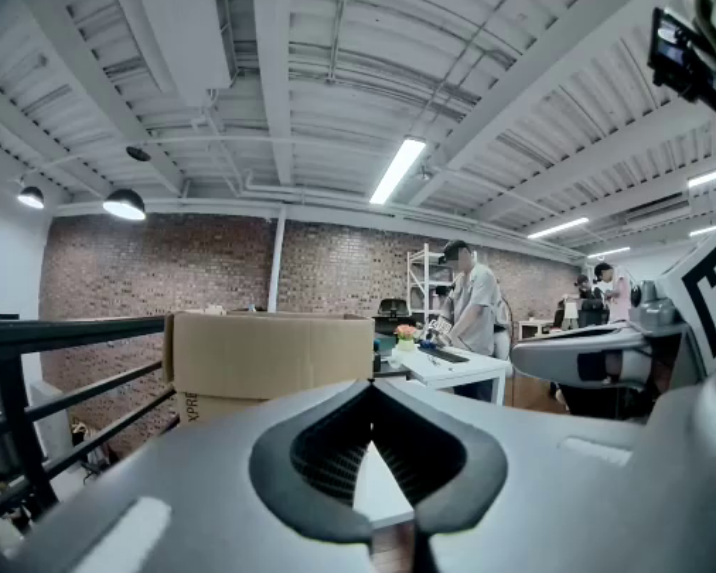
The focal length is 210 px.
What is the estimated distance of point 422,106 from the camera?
162.1cm

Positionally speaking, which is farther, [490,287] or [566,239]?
[566,239]

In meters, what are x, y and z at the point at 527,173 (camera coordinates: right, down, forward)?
(2.431, -1.616, 2.318)

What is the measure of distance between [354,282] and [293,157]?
2029 mm

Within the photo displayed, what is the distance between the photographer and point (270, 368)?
14.65 inches

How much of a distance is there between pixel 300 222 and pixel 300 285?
0.988 meters

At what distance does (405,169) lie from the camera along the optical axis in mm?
1834

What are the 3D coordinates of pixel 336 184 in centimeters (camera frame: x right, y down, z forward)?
(-36.3, -163.5, 320.6)

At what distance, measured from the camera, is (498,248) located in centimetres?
404.0

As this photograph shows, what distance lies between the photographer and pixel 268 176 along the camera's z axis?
2.924 meters

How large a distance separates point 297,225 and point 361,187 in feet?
3.932

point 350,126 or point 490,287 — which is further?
point 350,126

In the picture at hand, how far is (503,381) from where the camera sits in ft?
3.475

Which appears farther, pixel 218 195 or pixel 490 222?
pixel 490 222

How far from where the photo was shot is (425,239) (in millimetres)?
3710

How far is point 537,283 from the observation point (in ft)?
14.058

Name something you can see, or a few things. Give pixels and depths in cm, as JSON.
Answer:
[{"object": "box", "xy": [270, 355], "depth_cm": 37.5}]

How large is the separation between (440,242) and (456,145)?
215.2 cm
